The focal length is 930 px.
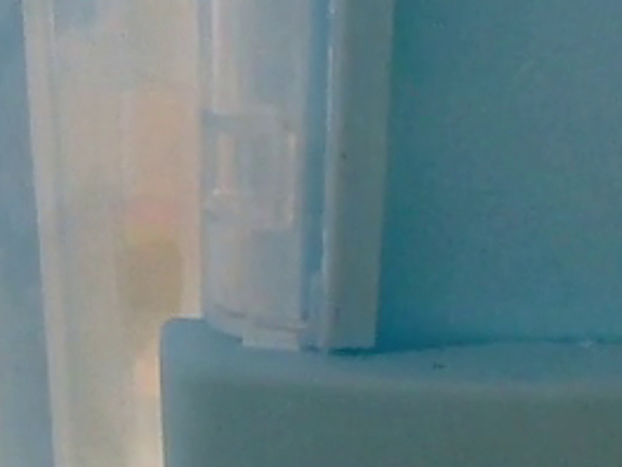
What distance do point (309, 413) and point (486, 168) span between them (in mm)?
27

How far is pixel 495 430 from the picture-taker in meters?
0.08

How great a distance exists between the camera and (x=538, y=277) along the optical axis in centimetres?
8.6

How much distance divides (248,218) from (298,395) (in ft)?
0.05

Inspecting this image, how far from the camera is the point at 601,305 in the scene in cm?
8.7

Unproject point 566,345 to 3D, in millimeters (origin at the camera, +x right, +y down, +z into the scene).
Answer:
(23, 10, 86)

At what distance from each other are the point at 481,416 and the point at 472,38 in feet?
0.11

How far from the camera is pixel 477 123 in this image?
0.08 meters

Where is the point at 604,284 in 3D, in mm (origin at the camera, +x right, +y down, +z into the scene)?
(27, 5, 87)

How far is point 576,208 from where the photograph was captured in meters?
0.09

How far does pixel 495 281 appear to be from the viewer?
86mm

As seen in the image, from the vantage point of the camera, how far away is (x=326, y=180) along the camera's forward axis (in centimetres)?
8.1

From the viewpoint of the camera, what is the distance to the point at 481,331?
87 millimetres

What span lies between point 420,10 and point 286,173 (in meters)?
0.02

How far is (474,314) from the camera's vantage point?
8.7 cm

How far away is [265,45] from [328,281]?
0.070 feet

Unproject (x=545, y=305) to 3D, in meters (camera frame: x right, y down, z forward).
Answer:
(0.021, 0.007, 0.087)
